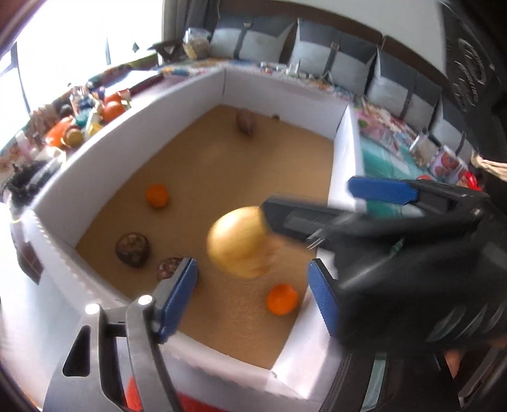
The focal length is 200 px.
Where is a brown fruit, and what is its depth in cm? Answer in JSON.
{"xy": [246, 122], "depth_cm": 33.7}
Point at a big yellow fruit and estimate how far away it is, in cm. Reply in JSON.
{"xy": [241, 242], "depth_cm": 14.4}
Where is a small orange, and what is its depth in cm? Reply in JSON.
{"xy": [282, 299], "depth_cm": 17.0}
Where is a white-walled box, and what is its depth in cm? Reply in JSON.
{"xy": [95, 165], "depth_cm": 18.0}
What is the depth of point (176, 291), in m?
0.077
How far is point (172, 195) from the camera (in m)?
0.252
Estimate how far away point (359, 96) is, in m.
1.008
